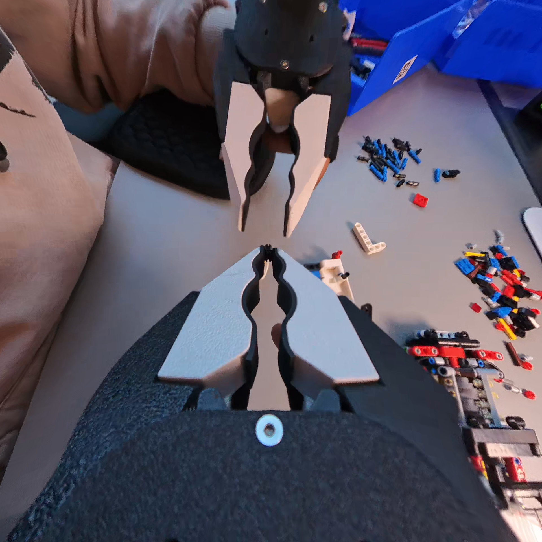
Query: Quick one: depth of the spot at x=182, y=273? Use cm. No need to be exact. Digits only.
Result: 22
Query: Compared with the spot at x=297, y=357, is the spot at x=482, y=317 farther from the camera? Write 1 for yes and 0 for no.
Result: 1
Query: 86 centimetres — is the spot at x=489, y=80 closer than that to the camera? Write 1 for yes and 0 for no.
Result: 1
Query: Please tell me the depth of the spot at x=264, y=121 as seen from the camera. Use cm. No need to be exact. Digits only.
Result: 16
Query: Which is farther from the spot the photo was taken from, the spot at x=168, y=318 or the spot at x=443, y=261?
Result: spot at x=443, y=261
